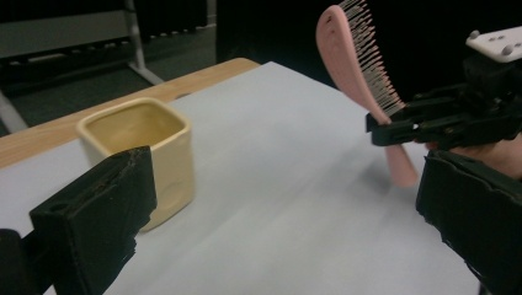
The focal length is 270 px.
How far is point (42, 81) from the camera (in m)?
1.564
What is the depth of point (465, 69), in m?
0.261
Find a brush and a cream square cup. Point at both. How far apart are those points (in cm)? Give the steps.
Brush: at (345, 33), depth ≈ 21.6 cm
Cream square cup: at (140, 123), depth ≈ 29.2 cm
Gap across the image ≈ 21.1 cm
Depth gap = 29.2 − 21.6 = 7.6 cm
Total distance = √(gap across the image² + depth gap²) = √(21.1² + 7.6²) = 22.4 cm
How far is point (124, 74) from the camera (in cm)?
173.6
